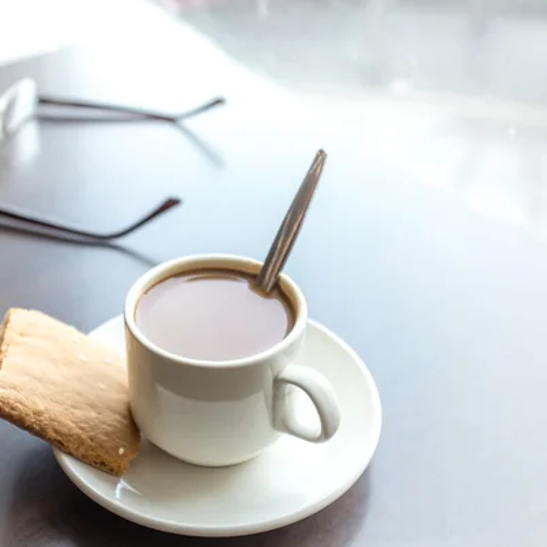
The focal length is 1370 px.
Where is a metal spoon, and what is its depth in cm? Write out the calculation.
Pixel: (290, 226)
Edges: (261, 290), (323, 151)
Size in the image = √((323 - 261)² + (290 - 151)²) = 152 px
True size ≈ 6.6 cm
Distance = focal length × true size / size in the image = 1370 × 6.6 / 152 = 59.5 cm
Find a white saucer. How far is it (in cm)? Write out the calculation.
Pixel: (253, 479)
Edges: (95, 501), (378, 419)
Size in the image = √((378 - 95)² + (501 - 419)²) = 295 px
True size ≈ 12.4 cm
Distance = focal length × true size / size in the image = 1370 × 12.4 / 295 = 57.6 cm
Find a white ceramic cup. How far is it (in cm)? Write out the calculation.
Pixel: (222, 388)
Edges: (127, 347), (336, 429)
Size in the image = √((336 - 127)² + (429 - 347)²) = 225 px
True size ≈ 9.3 cm
Distance = focal length × true size / size in the image = 1370 × 9.3 / 225 = 56.6 cm
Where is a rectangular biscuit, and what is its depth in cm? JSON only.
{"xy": [61, 389], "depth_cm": 59.4}
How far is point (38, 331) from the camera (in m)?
0.624
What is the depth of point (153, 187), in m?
0.805
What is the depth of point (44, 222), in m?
0.757
